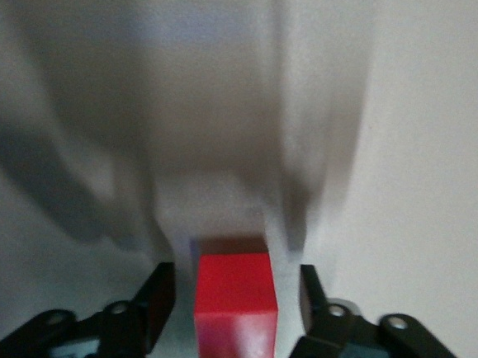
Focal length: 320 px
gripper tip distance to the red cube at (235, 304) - 37 mm
